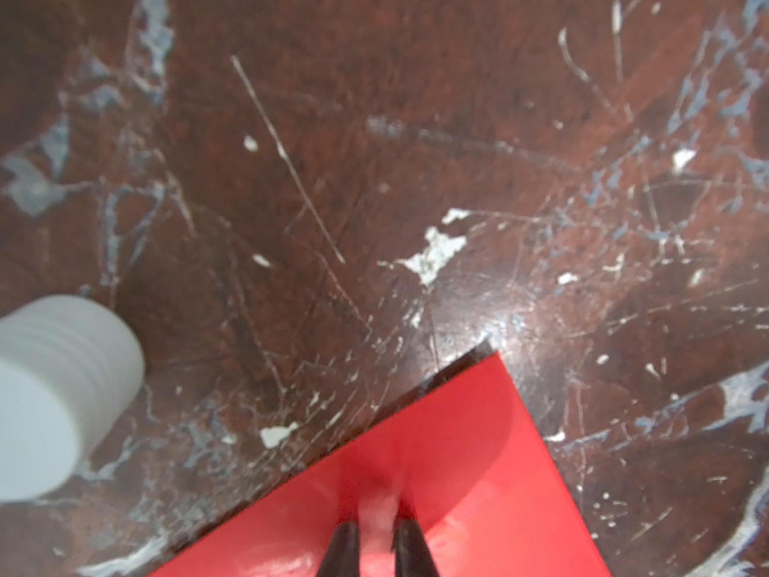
gripper-frame up/down to the white cap: Up 2.1 in.
gripper centering move for the smooth red envelope: Right 0.7 in and up 0.8 in.
the white cap z-depth: 2.1 in.
sideways move to the white cap: Left 2.0 in.
fingers to the smooth red envelope forward along the approach axis: 0.2 in.
